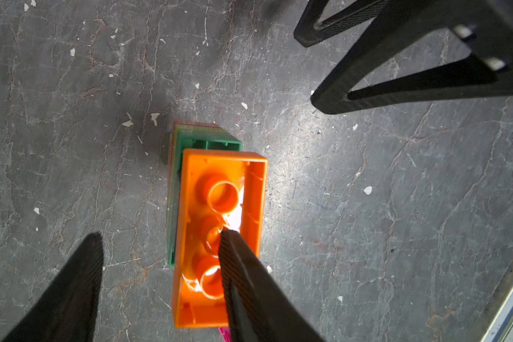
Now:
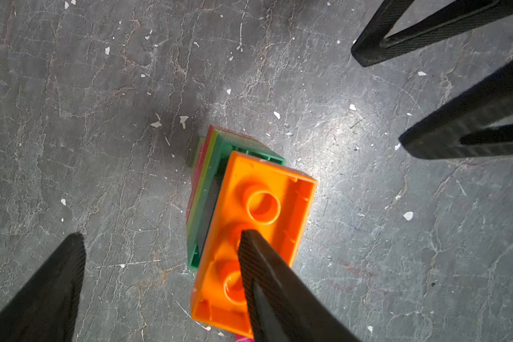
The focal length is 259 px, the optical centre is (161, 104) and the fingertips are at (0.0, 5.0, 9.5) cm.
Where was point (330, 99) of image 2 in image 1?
[293, 87]
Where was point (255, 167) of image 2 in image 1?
[209, 160]
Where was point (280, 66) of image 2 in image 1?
[245, 58]
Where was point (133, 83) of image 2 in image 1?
[101, 83]
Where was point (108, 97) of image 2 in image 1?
[76, 100]
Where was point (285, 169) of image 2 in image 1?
[239, 155]
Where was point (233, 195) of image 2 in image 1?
[194, 189]
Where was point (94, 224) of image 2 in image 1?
[70, 230]
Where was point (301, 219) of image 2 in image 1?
[260, 199]
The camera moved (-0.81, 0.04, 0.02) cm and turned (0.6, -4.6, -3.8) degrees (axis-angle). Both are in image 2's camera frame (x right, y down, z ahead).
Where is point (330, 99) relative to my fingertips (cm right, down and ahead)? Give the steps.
Match in image 1: (293, 87)
Lens distortion: small
Corrected for the turn = (293, 87) rotated by (-0.6, 4.6, 3.8) degrees = (321, 99)
Shift in x = 321 - 330 = -9 px, too small to triangulate
Depth by eye ≈ 21.9 cm
Right of the camera = (x - centre x) * depth / focal length = (330 - 161) * 21.9 / 259 = 14.3 cm
Down from the camera = (y - centre y) * depth / focal length = (99 - 104) * 21.9 / 259 = -0.4 cm
From the fingertips = (right, down, depth) - fingertips = (14.3, -0.4, 21.9) - (0.0, 5.0, 9.5) = (14.3, -5.4, 12.4) cm
Between the fingers? no
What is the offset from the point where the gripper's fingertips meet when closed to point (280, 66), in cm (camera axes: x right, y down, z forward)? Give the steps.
Match in image 1: (245, 58)
Lens distortion: small
Corrected for the turn = (245, 58) rotated by (-0.6, 4.6, 3.8) degrees = (271, 66)
Shift in x = 271 - 280 = -9 px, too small to triangulate
Depth by eye ≈ 22.1 cm
Right of the camera ≈ 10.2 cm
Down from the camera ≈ -3.0 cm
From the fingertips = (right, down, depth) - fingertips = (10.2, -3.0, 22.1) - (0.0, 5.0, 9.5) = (10.2, -8.0, 12.6) cm
Between the fingers? no
